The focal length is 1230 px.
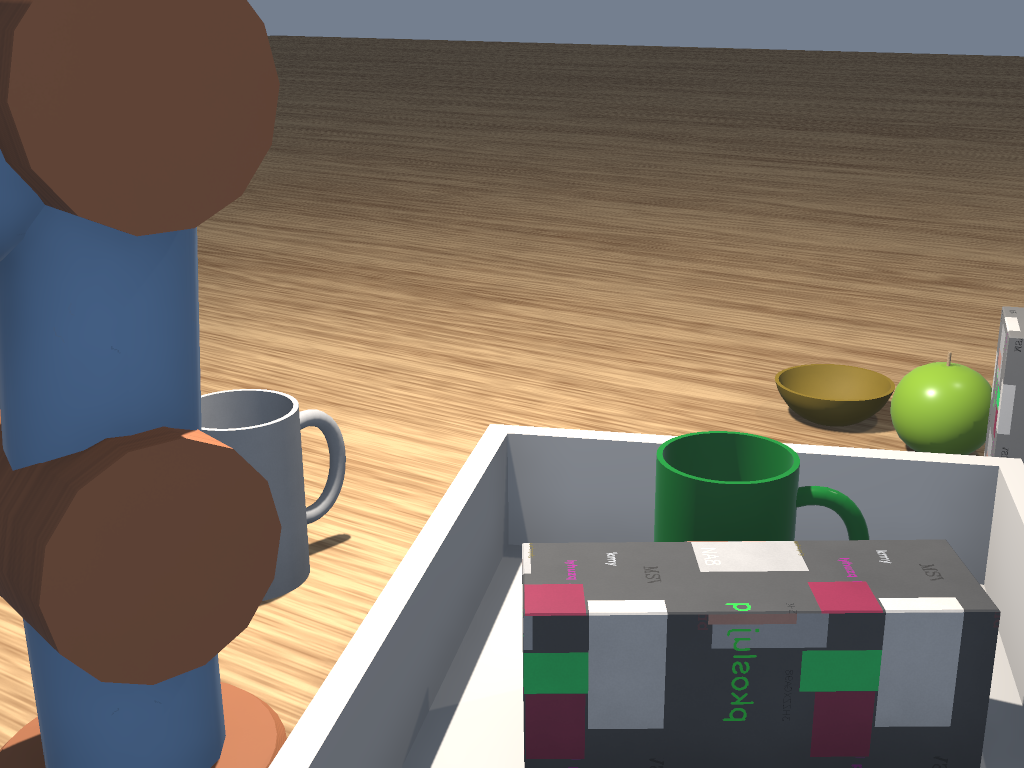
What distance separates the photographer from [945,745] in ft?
1.738

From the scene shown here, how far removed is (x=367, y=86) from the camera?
3681 mm

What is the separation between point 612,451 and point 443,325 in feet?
1.727

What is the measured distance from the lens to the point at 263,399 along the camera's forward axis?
0.716m

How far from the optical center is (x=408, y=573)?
557 mm

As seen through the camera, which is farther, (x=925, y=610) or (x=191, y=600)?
(x=925, y=610)

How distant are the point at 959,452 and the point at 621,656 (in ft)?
1.431

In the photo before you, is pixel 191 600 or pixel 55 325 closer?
pixel 55 325

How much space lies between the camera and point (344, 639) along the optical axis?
2.128 ft

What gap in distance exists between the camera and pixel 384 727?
51.0cm

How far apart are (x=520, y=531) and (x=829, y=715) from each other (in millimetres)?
259

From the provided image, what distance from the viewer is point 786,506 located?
60.2 cm

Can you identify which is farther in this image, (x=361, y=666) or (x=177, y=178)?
(x=361, y=666)

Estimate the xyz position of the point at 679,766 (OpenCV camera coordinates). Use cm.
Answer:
(7.2, 16.5, 53.3)

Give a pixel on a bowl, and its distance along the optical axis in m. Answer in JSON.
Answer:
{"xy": [834, 387], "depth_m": 0.986}

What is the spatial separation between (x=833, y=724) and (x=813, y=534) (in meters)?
0.191

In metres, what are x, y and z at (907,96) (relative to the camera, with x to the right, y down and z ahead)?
(1.046, -0.760, 3.261)

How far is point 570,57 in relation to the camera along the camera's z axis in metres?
4.773
